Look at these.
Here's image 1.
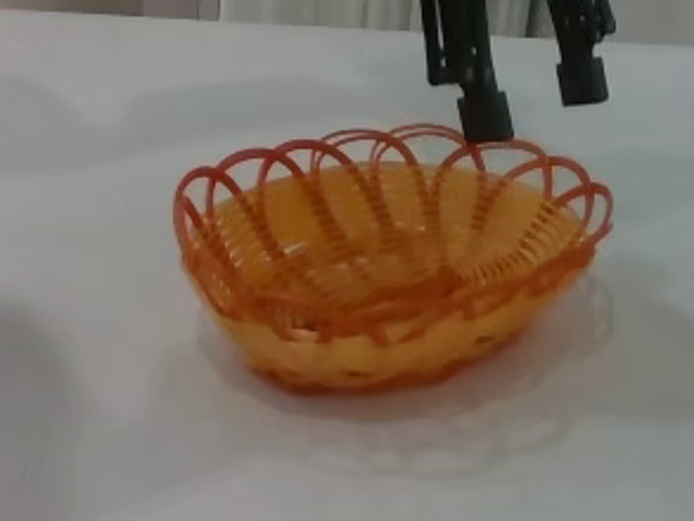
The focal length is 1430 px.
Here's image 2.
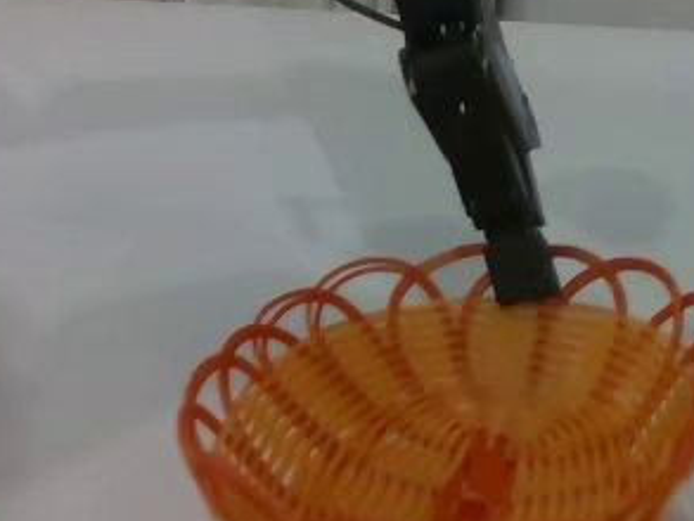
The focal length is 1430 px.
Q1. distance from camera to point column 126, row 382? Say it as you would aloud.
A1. four hundred fifty millimetres

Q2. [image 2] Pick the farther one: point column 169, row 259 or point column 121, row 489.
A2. point column 169, row 259

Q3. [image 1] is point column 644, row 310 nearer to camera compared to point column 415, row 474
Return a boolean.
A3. false

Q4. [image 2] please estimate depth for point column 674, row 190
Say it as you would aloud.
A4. six hundred forty-five millimetres

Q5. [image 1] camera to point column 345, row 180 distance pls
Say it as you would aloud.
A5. five hundred fifty-five millimetres

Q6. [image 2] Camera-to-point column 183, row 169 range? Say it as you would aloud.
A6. six hundred twelve millimetres

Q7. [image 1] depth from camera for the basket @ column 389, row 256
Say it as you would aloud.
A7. five hundred fifty-two millimetres

